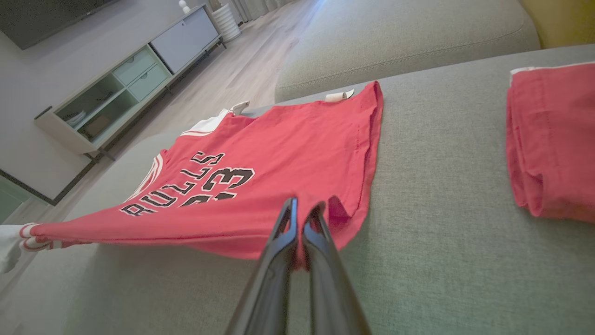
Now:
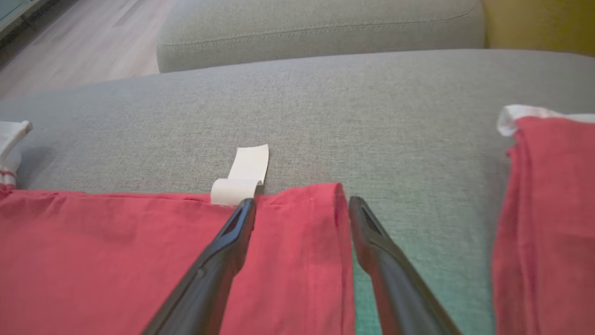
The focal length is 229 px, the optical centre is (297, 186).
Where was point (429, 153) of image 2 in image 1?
[470, 110]
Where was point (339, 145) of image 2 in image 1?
[410, 113]
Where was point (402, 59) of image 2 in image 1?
[456, 67]
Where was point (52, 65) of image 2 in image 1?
[185, 117]
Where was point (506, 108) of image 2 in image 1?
[510, 71]
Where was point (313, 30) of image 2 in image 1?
[388, 62]
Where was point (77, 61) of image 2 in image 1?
[202, 113]
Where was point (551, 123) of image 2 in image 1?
[532, 71]
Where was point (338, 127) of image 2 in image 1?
[409, 105]
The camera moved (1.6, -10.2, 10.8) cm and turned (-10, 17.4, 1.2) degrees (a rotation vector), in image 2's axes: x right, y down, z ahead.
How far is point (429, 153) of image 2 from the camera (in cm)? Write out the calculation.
Match in image 1: (470, 110)
Lens distortion: small
Without the rotation = (470, 110) rotated by (10, -17.4, -1.2) degrees = (385, 76)
Shift in y = 76 - 153 = -77 px
Pixels from centre = 76 - 186 = -110 px
Depth = (focal length * move down - pixels from centre * move ahead) / shift = (229 * (-10.2) - (-110) * 10.8) / (-77) = (-2335.8 - (-1188)) / (-77) = -1147.8 / (-77) = 14.9 cm
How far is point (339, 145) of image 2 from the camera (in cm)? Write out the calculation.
Match in image 1: (410, 113)
Lens distortion: small
Without the rotation = (410, 113) rotated by (10, -17.4, -1.2) degrees = (336, 74)
Shift in y = 74 - 145 = -71 px
Pixels from centre = 74 - 186 = -112 px
Depth = (focal length * move down - pixels from centre * move ahead) / shift = (229 * (-10.2) - (-112) * 10.8) / (-71) = (-2335.8 - (-1209.6)) / (-71) = -1126.2 / (-71) = 15.9 cm
